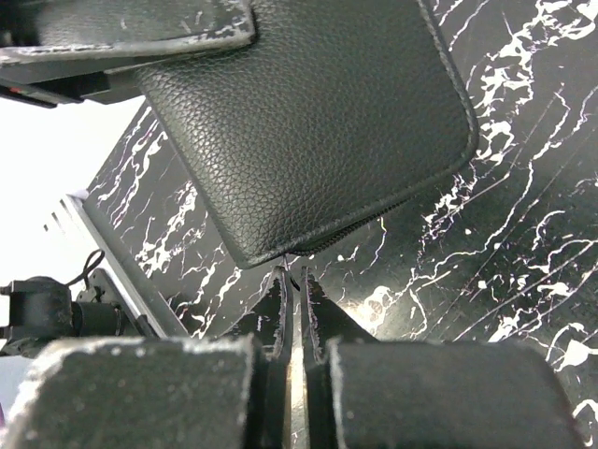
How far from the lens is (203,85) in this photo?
12.5 centimetres

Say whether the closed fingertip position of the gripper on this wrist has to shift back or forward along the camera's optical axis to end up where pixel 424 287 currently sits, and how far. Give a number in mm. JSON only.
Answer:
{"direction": "forward", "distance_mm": 189}

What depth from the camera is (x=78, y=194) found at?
0.68m

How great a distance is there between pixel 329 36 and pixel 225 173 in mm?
58

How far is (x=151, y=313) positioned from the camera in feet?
1.64

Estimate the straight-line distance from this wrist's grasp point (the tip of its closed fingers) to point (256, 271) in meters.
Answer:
0.29

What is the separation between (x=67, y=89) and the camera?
0.15m

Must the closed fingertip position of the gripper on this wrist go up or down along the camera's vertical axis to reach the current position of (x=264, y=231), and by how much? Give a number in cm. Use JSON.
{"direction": "up", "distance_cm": 1.8}

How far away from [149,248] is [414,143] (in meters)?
0.49

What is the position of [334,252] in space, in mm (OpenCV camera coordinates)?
(33, 25, 391)

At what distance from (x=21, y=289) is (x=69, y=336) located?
0.243ft

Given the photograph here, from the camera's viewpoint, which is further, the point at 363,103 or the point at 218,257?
the point at 218,257

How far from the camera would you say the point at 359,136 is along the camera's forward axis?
0.413 ft

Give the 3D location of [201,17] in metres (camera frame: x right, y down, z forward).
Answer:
(-0.033, -0.069, 0.119)

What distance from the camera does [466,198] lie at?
13.37 inches

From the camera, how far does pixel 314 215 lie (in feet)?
0.42

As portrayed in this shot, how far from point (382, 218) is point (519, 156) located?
134 mm

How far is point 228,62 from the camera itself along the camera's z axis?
125 mm

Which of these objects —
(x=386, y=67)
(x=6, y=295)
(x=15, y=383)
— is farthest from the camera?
(x=15, y=383)

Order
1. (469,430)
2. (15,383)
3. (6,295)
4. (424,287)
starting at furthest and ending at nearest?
(15,383), (6,295), (424,287), (469,430)

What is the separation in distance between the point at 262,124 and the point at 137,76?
0.05m

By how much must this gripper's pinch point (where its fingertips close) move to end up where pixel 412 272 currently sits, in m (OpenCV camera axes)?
(0.106, 0.022, 0.197)

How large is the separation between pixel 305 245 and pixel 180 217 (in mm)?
423

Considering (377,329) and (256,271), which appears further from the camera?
(256,271)

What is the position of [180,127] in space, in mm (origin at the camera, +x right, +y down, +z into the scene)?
(-42, -35, 126)

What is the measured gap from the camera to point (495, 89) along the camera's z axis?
0.35m

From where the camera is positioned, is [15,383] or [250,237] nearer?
[250,237]
